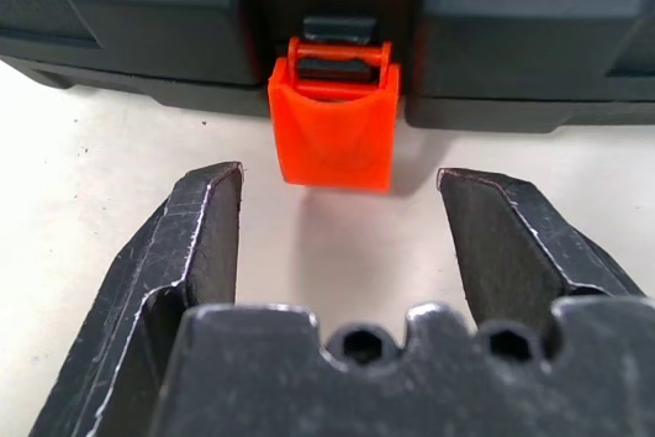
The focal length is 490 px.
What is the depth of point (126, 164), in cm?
14.2
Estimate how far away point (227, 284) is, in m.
0.084
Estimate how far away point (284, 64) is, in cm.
10.0
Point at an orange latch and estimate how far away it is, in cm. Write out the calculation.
Position in the image: (332, 124)
Edges: (271, 110), (394, 117)
Size in pixels = sqrt((394 - 271)^2 + (117 - 110)^2) = 123 px
True size ≈ 2.5 cm
Distance from the camera = focal length * true size / size in pixels = 490 * 2.5 / 123 = 10.0 cm
